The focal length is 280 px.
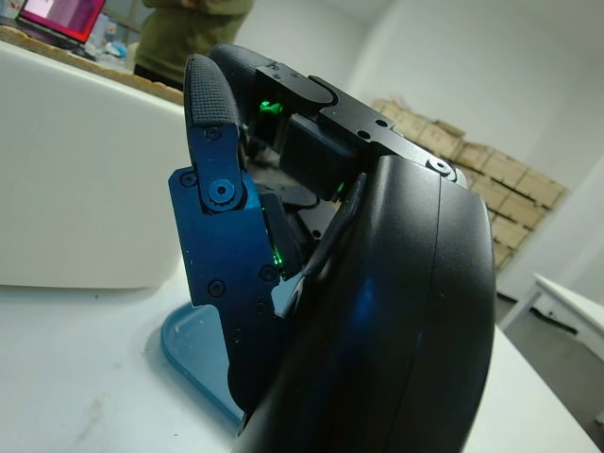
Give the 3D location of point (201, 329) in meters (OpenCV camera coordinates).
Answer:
(-0.075, 0.086, 0.229)

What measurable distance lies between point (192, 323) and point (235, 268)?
7.18 inches

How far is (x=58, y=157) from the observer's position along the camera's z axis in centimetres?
18.0

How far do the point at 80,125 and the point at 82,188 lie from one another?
45 millimetres

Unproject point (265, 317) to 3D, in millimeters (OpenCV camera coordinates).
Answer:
(-7, 25, 74)

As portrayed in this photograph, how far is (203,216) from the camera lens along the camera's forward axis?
0.075m

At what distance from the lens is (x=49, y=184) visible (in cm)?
18.6

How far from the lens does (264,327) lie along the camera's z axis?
74mm

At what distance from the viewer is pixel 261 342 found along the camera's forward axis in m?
0.074

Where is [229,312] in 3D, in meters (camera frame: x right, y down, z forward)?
(-0.017, 0.024, 0.074)

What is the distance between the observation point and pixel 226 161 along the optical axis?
7.5 centimetres

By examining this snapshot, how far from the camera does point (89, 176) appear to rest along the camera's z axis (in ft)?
0.638

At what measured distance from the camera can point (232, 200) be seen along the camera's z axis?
0.246 ft

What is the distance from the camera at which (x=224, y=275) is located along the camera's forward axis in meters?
0.075
